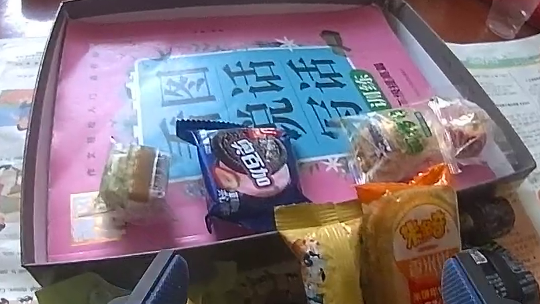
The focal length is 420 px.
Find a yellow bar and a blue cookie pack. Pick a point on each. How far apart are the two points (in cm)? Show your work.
Yellow bar: at (335, 294), depth: about 16.2 cm
Blue cookie pack: at (251, 176), depth: about 20.7 cm
Offset in the image plane: about 6.1 cm
Depth offset = 20.7 - 16.2 = 4.5 cm
Straight-line distance = sqrt(offset in the image plane^2 + depth offset^2) = sqrt(6.1^2 + 4.5^2) = 7.6 cm
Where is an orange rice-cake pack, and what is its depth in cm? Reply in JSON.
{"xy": [415, 267], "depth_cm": 17.9}
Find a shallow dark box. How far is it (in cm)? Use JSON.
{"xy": [43, 119], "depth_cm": 20.9}
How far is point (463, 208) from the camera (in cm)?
24.4
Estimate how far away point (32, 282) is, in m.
0.169
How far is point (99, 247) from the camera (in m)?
0.185
